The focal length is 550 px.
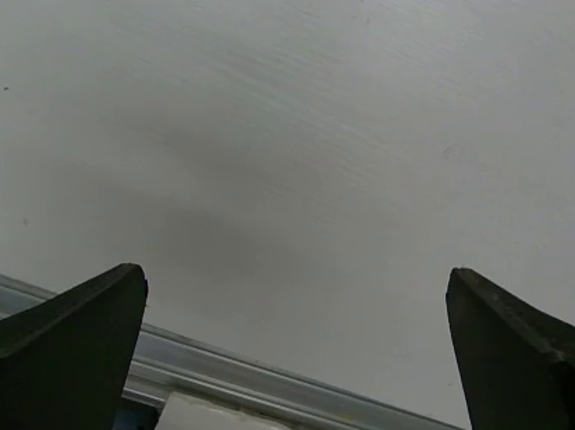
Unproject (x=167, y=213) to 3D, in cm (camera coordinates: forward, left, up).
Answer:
(36.7, 7.9, 0.1)

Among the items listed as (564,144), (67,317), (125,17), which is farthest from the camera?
(564,144)

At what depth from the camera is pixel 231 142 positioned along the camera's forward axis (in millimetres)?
346

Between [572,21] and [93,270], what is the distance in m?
0.347

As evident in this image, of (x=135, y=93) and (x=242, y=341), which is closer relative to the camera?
(x=135, y=93)

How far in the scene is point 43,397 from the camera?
0.323 ft

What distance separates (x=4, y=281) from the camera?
391 mm

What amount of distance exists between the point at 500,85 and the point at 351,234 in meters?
0.134

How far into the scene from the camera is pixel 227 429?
43.5 centimetres

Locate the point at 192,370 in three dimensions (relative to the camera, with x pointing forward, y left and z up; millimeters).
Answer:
(420, 72, -119)

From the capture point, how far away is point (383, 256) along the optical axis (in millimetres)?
377

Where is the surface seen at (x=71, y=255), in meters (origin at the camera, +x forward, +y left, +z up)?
(0.380, 0.147, -0.028)

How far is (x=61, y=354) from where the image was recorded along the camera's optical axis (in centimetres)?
10.5

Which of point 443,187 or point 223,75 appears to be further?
point 443,187

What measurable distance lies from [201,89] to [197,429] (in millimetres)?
267

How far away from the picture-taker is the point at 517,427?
0.097 meters

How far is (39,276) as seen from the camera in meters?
0.387

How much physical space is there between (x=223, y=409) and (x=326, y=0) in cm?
30.8

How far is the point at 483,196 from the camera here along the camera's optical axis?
35.9 centimetres

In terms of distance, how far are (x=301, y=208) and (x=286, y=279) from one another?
0.055 metres

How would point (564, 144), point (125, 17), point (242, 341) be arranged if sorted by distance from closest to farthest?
point (125, 17) → point (564, 144) → point (242, 341)

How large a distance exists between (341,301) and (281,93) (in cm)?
15.4
